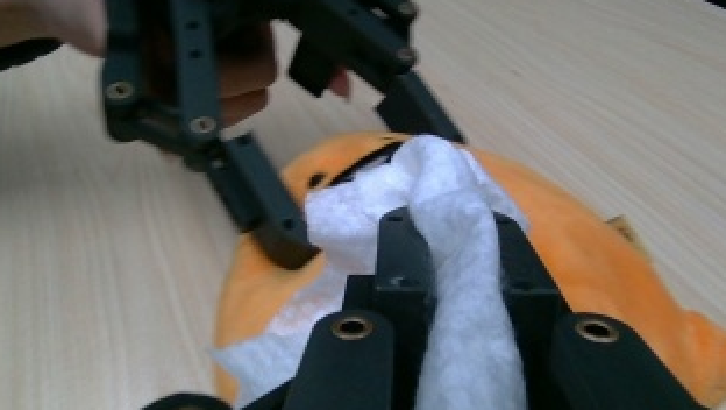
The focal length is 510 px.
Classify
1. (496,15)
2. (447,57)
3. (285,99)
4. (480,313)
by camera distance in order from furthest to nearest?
1. (496,15)
2. (447,57)
3. (285,99)
4. (480,313)

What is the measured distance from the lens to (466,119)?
324 millimetres

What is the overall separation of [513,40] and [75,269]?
34.9 centimetres

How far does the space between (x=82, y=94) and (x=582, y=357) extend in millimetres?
381

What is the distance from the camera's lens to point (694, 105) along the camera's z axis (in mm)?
332

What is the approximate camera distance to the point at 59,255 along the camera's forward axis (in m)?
0.247

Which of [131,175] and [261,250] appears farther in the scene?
[131,175]

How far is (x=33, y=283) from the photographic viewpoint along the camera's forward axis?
235 millimetres

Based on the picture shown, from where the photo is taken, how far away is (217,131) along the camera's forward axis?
0.471ft

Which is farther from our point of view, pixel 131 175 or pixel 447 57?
pixel 447 57

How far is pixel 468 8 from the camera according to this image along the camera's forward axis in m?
0.460

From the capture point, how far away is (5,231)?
10.25 inches

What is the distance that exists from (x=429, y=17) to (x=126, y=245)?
0.320 metres

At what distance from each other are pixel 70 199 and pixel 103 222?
1.18 inches

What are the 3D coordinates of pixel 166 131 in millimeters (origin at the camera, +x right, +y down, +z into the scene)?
(-55, -20, 145)

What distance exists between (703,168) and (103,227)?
0.329m

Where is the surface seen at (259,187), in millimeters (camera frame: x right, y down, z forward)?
(-27, -5, 135)

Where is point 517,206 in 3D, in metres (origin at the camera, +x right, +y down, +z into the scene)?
(0.037, 0.000, 0.120)

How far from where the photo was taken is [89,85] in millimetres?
367

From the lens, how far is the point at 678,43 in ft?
1.324

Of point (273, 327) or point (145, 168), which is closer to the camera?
point (273, 327)

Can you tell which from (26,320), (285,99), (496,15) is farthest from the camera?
(496,15)

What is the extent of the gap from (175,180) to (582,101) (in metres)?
0.266
